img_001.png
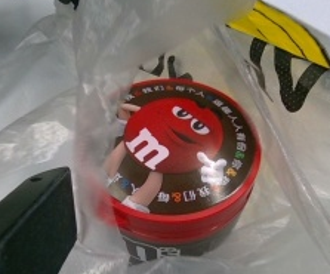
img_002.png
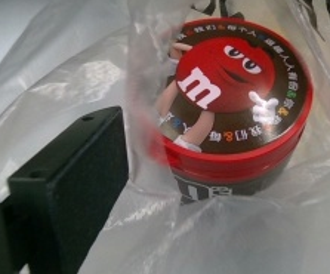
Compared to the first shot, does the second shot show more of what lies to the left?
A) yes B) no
A) yes
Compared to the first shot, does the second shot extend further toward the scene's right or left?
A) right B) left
B) left
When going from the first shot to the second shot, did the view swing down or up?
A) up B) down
B) down
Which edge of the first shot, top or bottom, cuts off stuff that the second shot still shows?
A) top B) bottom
B) bottom
